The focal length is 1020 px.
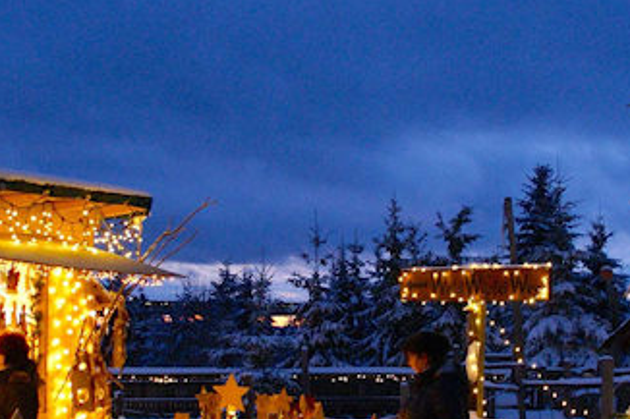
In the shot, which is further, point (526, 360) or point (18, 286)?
point (526, 360)

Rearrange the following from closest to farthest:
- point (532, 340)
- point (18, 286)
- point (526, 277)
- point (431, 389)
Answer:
point (431, 389) < point (18, 286) < point (526, 277) < point (532, 340)

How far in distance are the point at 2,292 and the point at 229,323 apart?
2992cm

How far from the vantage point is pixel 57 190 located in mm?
11285

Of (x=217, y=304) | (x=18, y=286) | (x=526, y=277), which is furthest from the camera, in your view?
(x=217, y=304)

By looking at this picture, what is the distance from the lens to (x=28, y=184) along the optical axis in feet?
35.8

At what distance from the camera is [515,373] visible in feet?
83.1

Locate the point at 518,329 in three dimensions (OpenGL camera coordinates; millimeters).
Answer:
(5403, -3179, -26689)

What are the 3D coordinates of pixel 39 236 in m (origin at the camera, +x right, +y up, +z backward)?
(-3.09, -0.31, -11.65)

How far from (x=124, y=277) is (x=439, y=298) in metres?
5.02

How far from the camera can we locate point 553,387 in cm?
2482

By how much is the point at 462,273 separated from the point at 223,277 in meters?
32.2

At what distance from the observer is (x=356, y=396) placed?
73.1ft

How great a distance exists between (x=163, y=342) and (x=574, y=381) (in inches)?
1090

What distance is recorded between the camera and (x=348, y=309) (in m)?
32.0

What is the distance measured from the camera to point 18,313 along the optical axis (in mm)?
11462

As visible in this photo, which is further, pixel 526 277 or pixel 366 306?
pixel 366 306

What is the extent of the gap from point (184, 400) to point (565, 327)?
13457 mm

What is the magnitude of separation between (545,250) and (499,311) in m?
2.91

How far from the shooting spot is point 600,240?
35.3 meters

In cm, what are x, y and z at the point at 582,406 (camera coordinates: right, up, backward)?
(624, -460, -2334)

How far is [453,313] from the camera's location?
98.7 feet

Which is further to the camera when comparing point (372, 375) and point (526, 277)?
point (372, 375)
